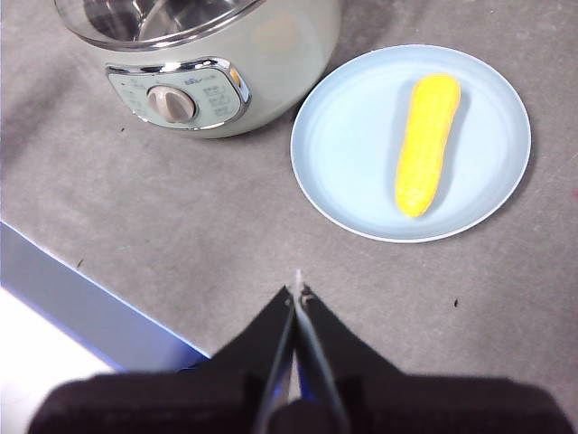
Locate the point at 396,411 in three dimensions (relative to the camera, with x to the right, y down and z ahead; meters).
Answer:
(0.013, 0.025, 0.053)

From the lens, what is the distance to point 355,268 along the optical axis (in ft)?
1.119

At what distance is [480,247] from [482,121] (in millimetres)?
118

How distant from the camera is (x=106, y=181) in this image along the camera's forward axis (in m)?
0.438

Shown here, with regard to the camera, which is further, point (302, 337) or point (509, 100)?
point (509, 100)

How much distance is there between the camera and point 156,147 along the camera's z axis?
1.453 ft

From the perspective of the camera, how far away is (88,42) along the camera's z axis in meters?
0.339

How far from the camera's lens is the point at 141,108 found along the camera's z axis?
1.223 ft

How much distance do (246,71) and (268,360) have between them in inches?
11.60

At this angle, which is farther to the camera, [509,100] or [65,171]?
[65,171]

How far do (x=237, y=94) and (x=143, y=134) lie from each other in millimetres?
164

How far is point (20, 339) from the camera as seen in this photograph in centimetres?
38.4

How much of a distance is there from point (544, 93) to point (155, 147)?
0.386 m

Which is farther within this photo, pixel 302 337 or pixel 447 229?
pixel 447 229

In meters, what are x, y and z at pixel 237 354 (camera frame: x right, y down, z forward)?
(-0.012, 0.029, 0.085)

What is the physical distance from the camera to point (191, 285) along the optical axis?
0.367 meters

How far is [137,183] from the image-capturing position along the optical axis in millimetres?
428
